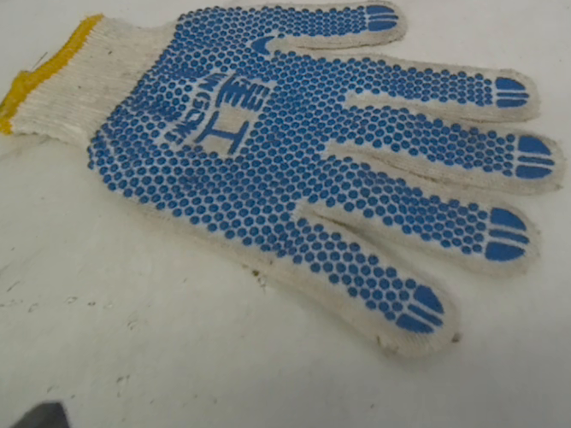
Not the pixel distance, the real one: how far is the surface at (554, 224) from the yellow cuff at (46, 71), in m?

0.217 m

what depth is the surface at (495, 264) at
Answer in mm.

187 mm

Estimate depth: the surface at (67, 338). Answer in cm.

19.4 cm

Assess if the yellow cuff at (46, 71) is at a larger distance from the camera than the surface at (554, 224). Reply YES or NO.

YES

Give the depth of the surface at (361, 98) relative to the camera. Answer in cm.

23.6 cm

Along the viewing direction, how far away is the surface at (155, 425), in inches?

6.9 in

